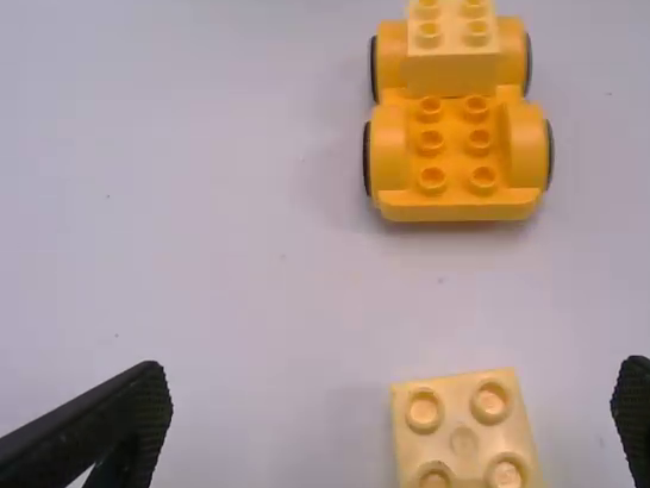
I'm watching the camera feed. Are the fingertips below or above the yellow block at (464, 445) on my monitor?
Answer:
above
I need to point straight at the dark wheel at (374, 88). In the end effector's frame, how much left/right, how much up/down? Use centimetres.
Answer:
0.7 cm to the left, 3.8 cm up
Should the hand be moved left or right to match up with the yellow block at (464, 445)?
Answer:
right
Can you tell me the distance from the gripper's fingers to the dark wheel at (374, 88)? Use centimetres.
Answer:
~12.4 cm
